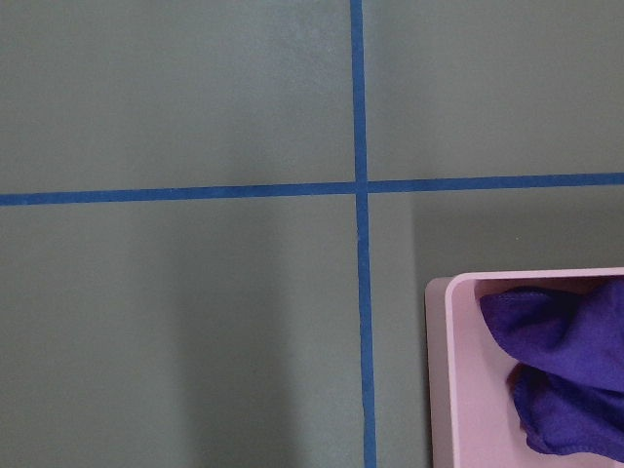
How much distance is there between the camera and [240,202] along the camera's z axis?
1.261 feet

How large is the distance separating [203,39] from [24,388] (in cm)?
33.7

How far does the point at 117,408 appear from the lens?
0.381m

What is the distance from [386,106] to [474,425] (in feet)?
0.896

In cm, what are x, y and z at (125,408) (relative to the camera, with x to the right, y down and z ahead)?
(-15.9, 14.8, 38.1)

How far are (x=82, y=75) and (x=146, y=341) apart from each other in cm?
23.8

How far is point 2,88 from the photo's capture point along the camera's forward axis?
1.299 feet

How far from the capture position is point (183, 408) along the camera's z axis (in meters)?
0.379

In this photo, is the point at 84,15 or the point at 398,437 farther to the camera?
the point at 84,15

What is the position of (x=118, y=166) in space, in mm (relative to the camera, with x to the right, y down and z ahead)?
(-168, -57, 389)

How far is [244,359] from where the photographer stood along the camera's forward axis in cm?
37.9

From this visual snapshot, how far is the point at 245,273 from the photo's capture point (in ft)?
1.253

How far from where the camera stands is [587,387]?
32.3cm

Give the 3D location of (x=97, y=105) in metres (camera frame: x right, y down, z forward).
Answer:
(-0.188, -0.110, 0.392)

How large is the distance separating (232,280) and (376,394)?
0.153 meters

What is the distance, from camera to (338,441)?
373mm

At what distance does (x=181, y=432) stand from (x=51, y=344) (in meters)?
0.135

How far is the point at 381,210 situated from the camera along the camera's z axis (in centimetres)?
38.0

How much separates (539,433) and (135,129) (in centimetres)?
40.1
